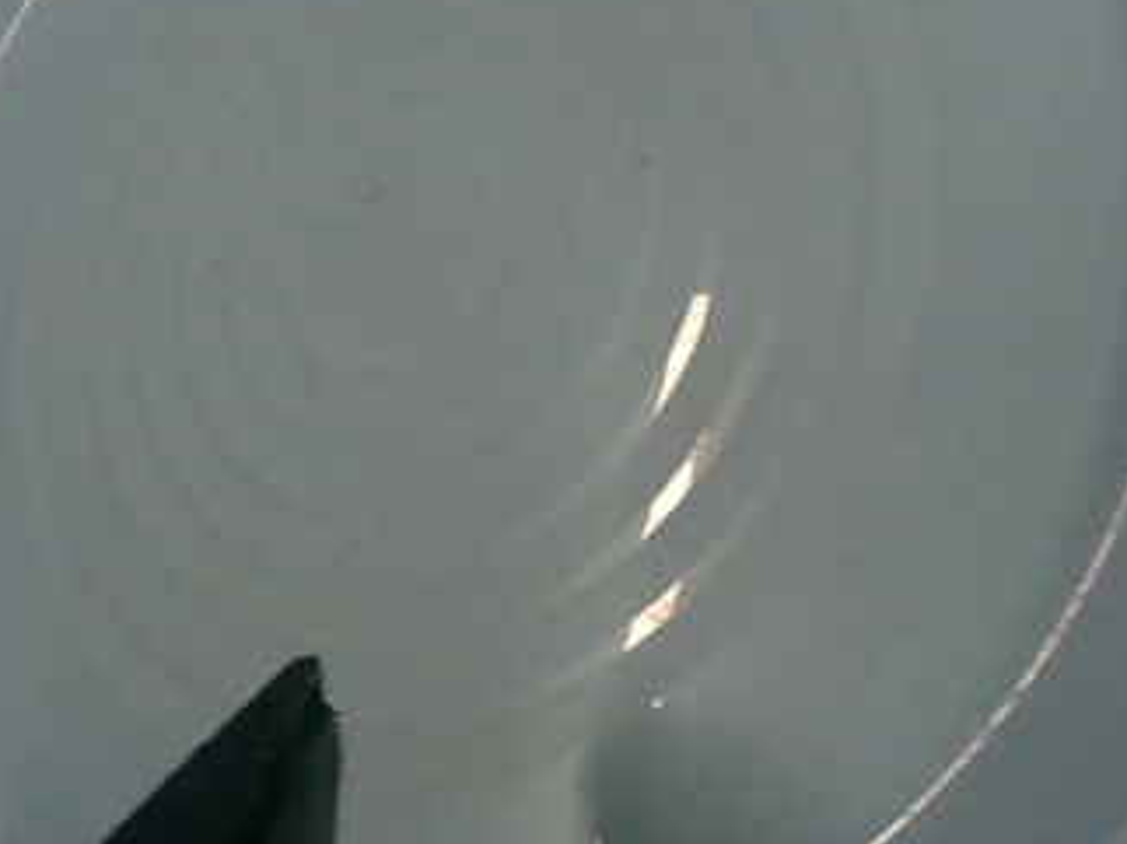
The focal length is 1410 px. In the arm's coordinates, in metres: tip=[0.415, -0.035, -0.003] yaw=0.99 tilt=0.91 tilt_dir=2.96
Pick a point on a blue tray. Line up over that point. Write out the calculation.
Blue tray: at (547, 302)
Spot straight below the gripper: (795, 736)
Offset right in the picture ≈ -0.024 m
Offset up in the picture ≈ 0.040 m
Picture right, in the arm's axes = (cos(yaw), sin(yaw)) = (cos(0.99), sin(0.99)) = (0.549, 0.836)
Picture up, in the arm's axes = (-sin(yaw), cos(yaw)) = (-0.836, 0.549)
Move = offset right × picture right + offset up × picture up = -0.024 × (0.549, 0.836) + 0.040 × (-0.836, 0.549) = (-0.047, 0.002) m
Target = tip + move = (0.415, -0.035) + (-0.047, 0.002) = (0.368, -0.033) m
Distance to move = √((-0.047)² + 0.002²) = 0.047 m
Lined up to begin with (within 0.02 m)? 0.047 ≥ 0.02, so no
